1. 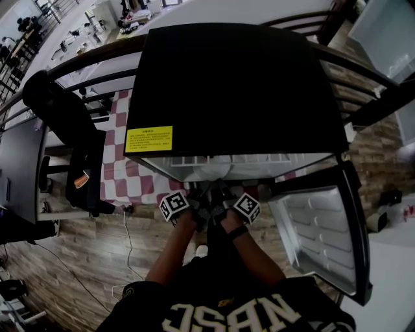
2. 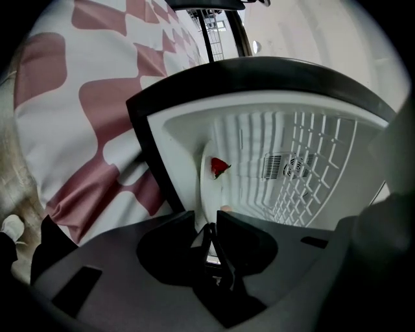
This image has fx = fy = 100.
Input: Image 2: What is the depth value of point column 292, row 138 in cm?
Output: About 18.8cm
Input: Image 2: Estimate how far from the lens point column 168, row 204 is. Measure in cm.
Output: About 15.4cm
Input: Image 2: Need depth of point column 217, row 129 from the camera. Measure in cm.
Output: About 25.4cm
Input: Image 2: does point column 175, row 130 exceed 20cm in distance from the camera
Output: No
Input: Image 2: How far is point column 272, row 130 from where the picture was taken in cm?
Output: About 21.9cm
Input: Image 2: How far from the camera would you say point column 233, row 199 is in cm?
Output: About 37.1cm
